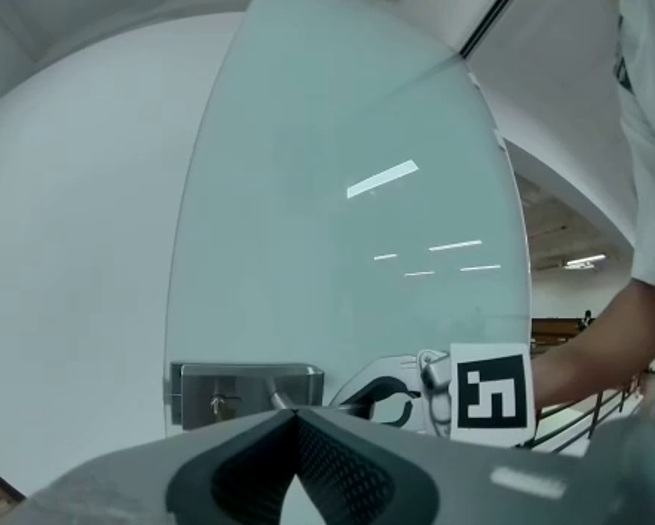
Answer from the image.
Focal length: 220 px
1. Is it the spot at pixel column 440, row 360 or the lock plate at column 244, row 394 that's closer to the camera? Format: JSON
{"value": "spot at pixel column 440, row 360"}
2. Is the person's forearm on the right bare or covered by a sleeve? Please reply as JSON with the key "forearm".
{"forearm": "bare"}
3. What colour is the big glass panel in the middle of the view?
Pale green
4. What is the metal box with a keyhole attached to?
The metal box is attached to the glass door.
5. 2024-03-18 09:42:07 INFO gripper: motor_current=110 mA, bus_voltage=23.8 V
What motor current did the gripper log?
The gripper logged a motor current of 110 mA.
